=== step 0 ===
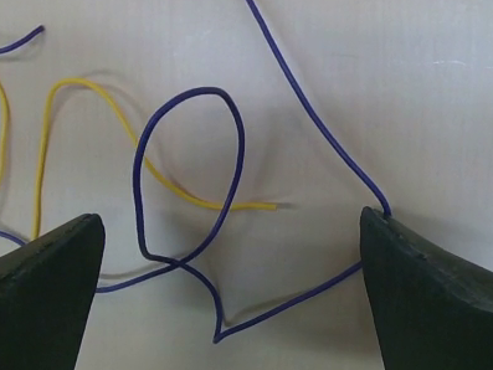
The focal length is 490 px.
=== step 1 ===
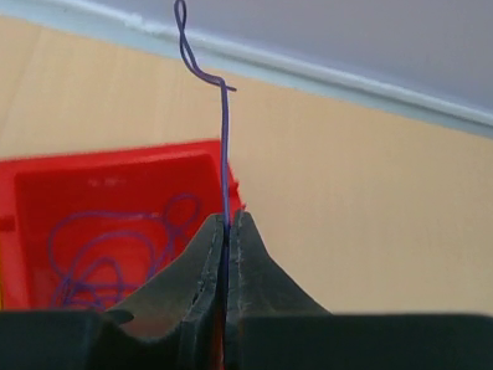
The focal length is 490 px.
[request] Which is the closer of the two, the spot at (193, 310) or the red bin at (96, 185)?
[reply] Closer: the spot at (193, 310)
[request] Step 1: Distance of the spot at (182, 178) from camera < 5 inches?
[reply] No.
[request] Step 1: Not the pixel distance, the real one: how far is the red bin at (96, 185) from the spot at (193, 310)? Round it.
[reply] About 8 inches, straight-line.
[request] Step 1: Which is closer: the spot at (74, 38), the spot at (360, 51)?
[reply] It looks like the spot at (74, 38) is nearer.
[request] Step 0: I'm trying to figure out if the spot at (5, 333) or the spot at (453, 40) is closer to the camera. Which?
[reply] The spot at (5, 333), I think.
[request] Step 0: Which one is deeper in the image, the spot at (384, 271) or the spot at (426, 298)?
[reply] The spot at (384, 271) sits farther back.
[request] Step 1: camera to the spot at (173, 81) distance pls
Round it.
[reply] I'd estimate 15 inches.
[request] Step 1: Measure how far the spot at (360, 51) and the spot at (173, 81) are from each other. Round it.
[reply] roughly 7 inches
